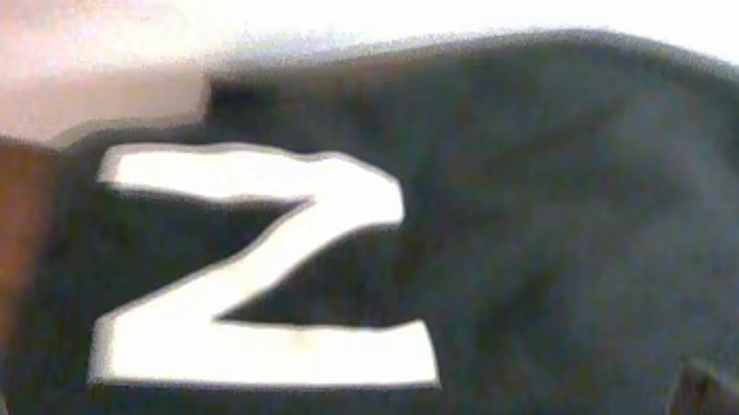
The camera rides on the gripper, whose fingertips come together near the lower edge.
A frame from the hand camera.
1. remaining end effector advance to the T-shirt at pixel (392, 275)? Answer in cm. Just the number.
6.5
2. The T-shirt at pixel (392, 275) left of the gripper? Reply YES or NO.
NO
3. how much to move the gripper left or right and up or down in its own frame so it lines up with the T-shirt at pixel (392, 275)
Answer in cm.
1.3 right / 2.5 down
